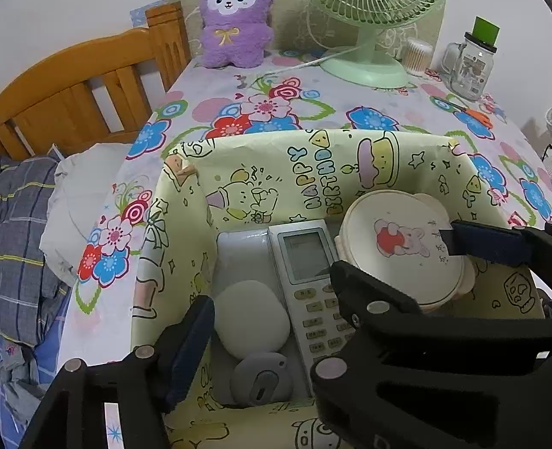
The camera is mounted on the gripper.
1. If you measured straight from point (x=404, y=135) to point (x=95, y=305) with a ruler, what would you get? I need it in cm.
~27.5 centimetres
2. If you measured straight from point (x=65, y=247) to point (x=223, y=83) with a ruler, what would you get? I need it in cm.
~36.1 centimetres
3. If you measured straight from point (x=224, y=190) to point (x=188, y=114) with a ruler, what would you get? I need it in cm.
~22.8 centimetres
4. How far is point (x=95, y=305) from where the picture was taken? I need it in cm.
~18.4 centimetres
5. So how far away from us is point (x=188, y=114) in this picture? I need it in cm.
~33.3 centimetres
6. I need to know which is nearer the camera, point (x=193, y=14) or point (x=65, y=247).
Point (x=65, y=247)
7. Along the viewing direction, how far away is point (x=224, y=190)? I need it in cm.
~17.0 centimetres
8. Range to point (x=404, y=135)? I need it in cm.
~14.8 centimetres
